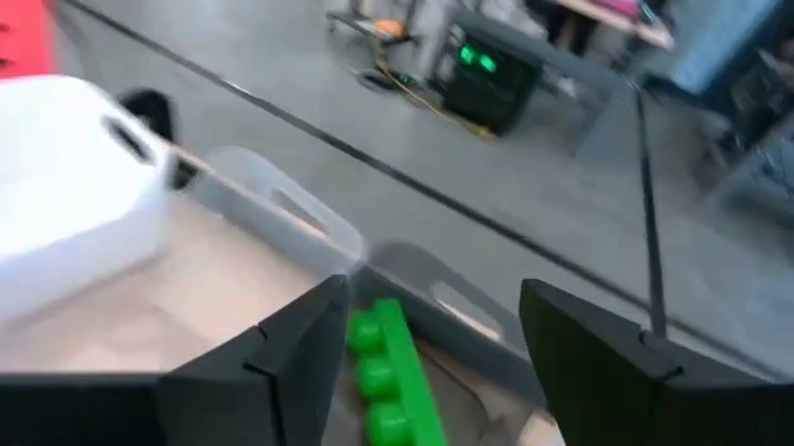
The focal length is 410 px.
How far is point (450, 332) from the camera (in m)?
0.297
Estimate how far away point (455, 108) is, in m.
2.717
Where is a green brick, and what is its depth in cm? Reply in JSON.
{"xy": [387, 371], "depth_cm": 26.0}
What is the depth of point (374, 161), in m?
2.047
